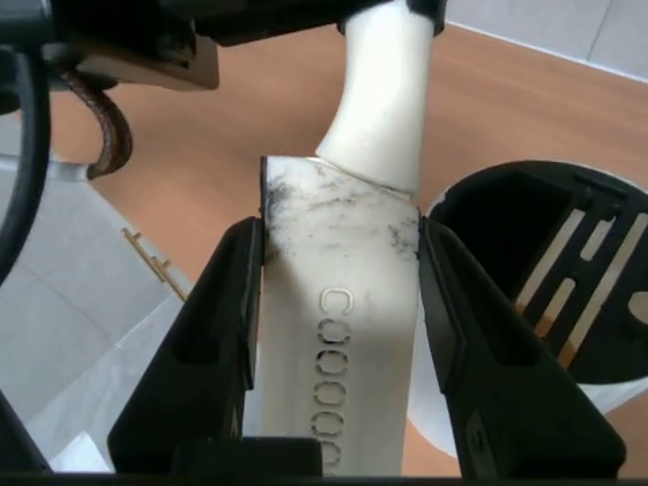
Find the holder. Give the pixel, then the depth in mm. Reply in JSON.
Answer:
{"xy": [578, 270], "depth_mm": 228}

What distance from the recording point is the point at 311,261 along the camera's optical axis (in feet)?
0.476

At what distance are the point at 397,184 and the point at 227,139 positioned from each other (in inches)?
20.42

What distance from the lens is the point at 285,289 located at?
14.3cm

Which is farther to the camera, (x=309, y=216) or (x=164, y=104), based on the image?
(x=164, y=104)

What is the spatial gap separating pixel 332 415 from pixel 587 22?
636 millimetres

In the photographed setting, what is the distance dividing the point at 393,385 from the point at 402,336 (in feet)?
0.059

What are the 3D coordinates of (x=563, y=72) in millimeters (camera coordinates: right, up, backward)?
(336, 240, -626)

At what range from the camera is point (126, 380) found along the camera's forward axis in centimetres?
132.8

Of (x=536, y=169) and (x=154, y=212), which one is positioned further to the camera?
(x=154, y=212)

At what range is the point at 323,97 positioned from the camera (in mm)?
660

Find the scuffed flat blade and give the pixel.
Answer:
[340,297]

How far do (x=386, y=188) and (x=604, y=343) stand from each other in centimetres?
13.7

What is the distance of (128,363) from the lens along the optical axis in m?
1.318

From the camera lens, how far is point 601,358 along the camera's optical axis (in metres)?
0.204

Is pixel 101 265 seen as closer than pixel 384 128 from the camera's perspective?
No

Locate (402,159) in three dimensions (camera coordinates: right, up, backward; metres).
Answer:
(0.027, 0.029, -0.152)

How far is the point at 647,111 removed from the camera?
21.97 inches

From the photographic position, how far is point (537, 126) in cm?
56.7
